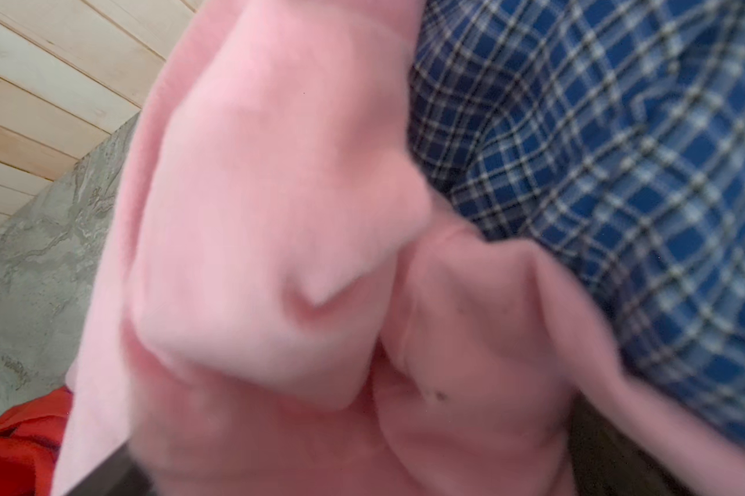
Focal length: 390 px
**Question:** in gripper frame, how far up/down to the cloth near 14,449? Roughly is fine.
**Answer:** Down: 8 inches.

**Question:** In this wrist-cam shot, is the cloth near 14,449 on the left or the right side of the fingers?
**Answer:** Left.

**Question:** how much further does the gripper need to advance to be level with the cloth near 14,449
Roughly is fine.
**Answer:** 5 inches.

